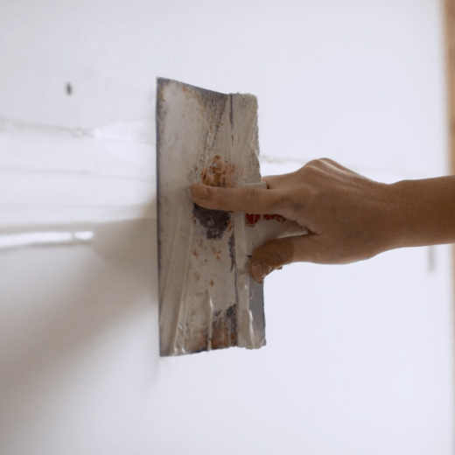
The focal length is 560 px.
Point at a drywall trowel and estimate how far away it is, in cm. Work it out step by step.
Position in the image: (201, 233)
Opposite edges: (201, 88), (214, 348)
Span in the image = √((214 − 201)² + (348 − 88)²) = 260 px
Actual span ≈ 23.5 cm
Distance from the camera = focal length × actual span / span in the image = 560 × 23.5 / 260 = 50.6 cm
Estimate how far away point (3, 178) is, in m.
0.435
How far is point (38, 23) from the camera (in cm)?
46.7
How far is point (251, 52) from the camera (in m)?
0.660
